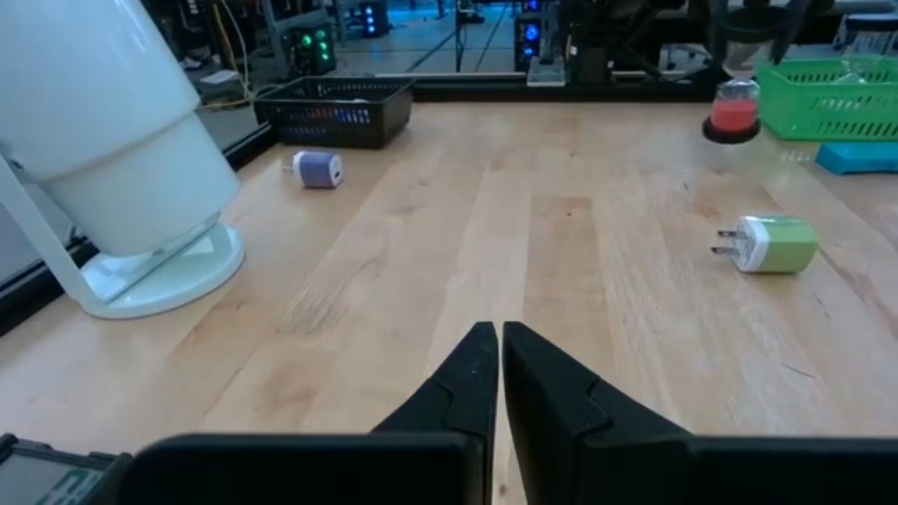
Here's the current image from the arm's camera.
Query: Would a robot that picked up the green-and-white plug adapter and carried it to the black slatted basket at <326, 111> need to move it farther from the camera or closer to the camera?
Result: Farther
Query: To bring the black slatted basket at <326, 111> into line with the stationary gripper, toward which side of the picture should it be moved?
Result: Right
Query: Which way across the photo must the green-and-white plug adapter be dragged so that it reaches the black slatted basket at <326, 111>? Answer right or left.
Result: Left
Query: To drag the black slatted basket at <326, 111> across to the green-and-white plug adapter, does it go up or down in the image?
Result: Down
